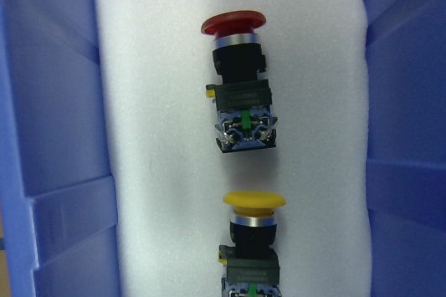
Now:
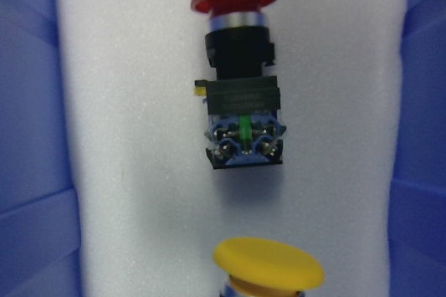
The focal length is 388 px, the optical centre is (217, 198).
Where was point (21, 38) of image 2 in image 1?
[75, 59]
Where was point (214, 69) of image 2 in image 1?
[220, 76]
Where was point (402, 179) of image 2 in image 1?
[374, 157]
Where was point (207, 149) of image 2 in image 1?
[217, 139]
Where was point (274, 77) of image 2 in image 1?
[266, 80]
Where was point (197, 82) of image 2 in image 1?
[207, 86]
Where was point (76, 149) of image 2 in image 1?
[113, 144]
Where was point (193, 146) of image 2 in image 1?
[206, 138]
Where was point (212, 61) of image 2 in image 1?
[219, 70]
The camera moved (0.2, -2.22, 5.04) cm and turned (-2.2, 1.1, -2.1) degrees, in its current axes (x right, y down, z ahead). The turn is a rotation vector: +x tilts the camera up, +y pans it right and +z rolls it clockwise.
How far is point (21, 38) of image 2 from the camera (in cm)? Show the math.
In image 1: (75, 59)
Lens distortion: small
With the camera's turn undone = (75, 59) rotated by (2.2, -1.1, 2.1) degrees = (70, 35)
Parallax in x = 70 − 21 = 49 px
Pixels from centre = 70 − 217 = -147 px
Depth = (focal length × move right − pixels from centre × move ahead) / parallax = (388 × 0.2 − (-147) × 5.04) / 49 = (77.6 − (-740.88)) / 49 = 818.48 / 49 = 16.7 cm
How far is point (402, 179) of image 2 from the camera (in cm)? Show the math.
In image 1: (374, 157)
Lens distortion: small
With the camera's turn undone = (374, 157) rotated by (2.2, -1.1, 2.1) degrees = (368, 148)
Parallax in x = 368 − 402 = -34 px
Pixels from centre = 368 − 217 = 151 px
Depth = (focal length × move right − pixels from centre × move ahead) / parallax = (388 × 0.2 − 151 × 5.04) / (-34) = (77.6 − 761.04) / (-34) = -683.44 / (-34) = 20.1 cm
